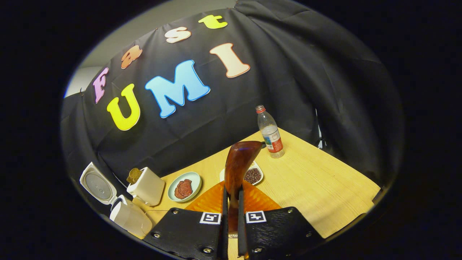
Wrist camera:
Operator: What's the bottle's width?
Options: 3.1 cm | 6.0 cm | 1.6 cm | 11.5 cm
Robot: 6.0 cm
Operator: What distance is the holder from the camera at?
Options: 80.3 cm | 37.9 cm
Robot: 37.9 cm
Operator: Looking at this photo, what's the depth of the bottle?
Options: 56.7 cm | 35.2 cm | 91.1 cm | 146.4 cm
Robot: 35.2 cm
